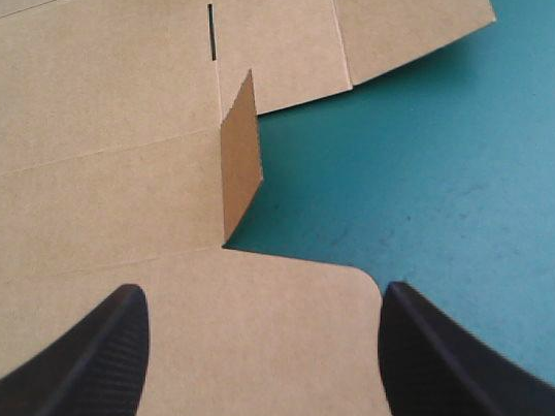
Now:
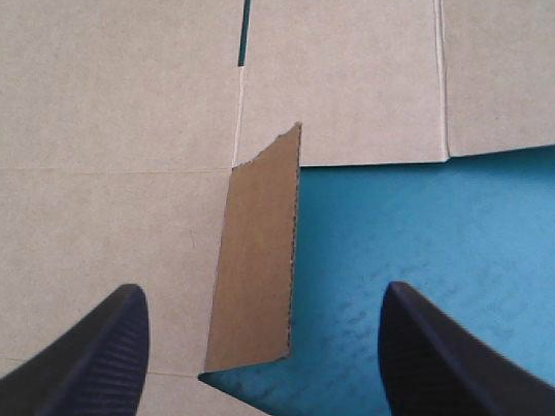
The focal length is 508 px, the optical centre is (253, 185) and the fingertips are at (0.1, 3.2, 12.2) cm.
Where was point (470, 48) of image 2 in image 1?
[354, 18]
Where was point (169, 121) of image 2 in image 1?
[173, 104]
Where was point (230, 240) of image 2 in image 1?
[226, 162]
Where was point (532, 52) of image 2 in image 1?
[389, 12]
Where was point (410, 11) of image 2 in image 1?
[315, 4]
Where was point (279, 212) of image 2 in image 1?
[249, 131]
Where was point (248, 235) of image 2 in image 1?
[235, 149]
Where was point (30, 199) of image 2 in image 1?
[90, 173]
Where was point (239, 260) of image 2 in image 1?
[233, 166]
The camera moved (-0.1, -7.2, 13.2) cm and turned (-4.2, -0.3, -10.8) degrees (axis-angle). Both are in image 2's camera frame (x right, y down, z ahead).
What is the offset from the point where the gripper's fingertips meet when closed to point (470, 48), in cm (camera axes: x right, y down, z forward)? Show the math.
Match in image 1: (354, 18)
Lens distortion: small
Corrected for the turn = (354, 18) rotated by (4.2, 0.3, 10.8) degrees = (393, -1)
Disparity in x = 393 - 470 = -77 px
Pixels from centre = 393 - 253 = 140 px
Depth = (focal length * move right - pixels from centre * move ahead) / disparity = (508 * (-0.1) - 140 * 13.2) / (-77) = (-50.8 - 1848) / (-77) = -1898.8 / (-77) = 24.7 cm
Right of the camera ≈ 10.4 cm
Down from the camera ≈ -6.6 cm
From the fingertips = (right, down, depth) - fingertips = (10.4, -6.6, 24.7) - (0.1, 3.2, 12.2) = (10.3, -9.8, 12.5) cm
Between the fingers? no
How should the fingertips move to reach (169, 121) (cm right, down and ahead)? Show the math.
Match in image 1: (173, 104)
Lens distortion: small
Corrected for the turn = (173, 104) rotated by (4.2, 0.3, 10.8) degrees = (195, 52)
Disparity in y = 52 - 121 = -69 px
Pixels from centre = 52 - 185 = -133 px
Depth = (focal length * move down - pixels from centre * move ahead) / disparity = (508 * (-7.2) - (-133) * 13.2) / (-69) = (-3657.6 - (-1755.6)) / (-69) = -1902 / (-69) = 27.6 cm
Right of the camera = (x - centre x) * depth / focal length = (169 - 253) * 27.6 / 508 = -4.6 cm
Down from the camera = (y - centre y) * depth / focal length = (121 - 185) * 27.6 / 508 = -3.5 cm
From the fingertips = (right, down, depth) - fingertips = (-4.6, -3.5, 27.6) - (0.1, 3.2, 12.2) = (-4.7, -6.7, 15.4) cm
Between the fingers? no
